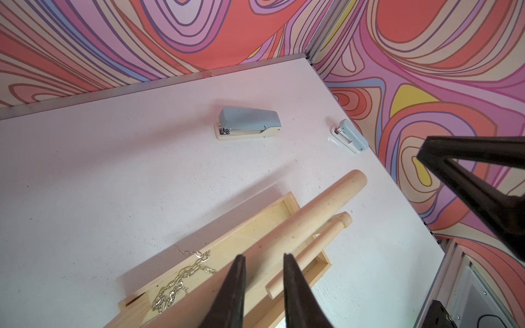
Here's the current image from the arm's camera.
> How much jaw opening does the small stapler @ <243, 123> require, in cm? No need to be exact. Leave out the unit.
6
